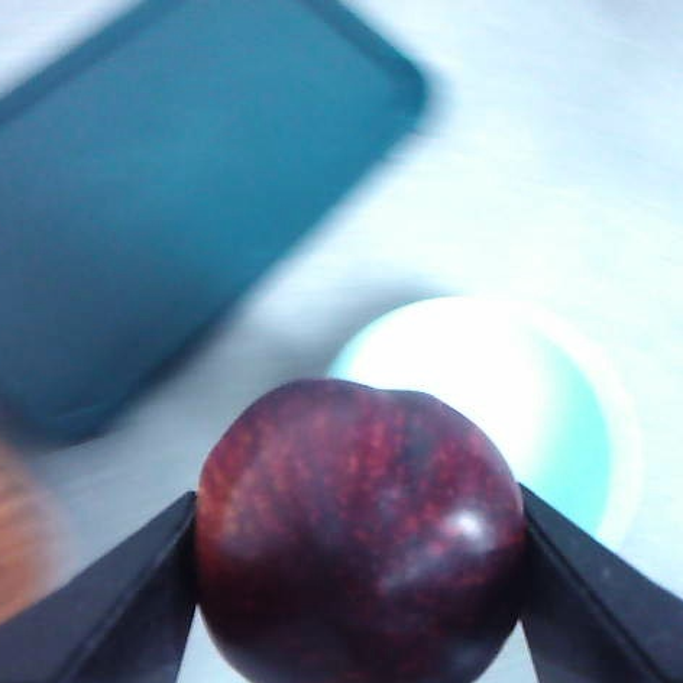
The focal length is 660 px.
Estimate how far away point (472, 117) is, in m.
0.364
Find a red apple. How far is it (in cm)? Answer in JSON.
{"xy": [362, 512], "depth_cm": 9.3}
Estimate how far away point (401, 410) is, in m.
0.108
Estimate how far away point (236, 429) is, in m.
0.110
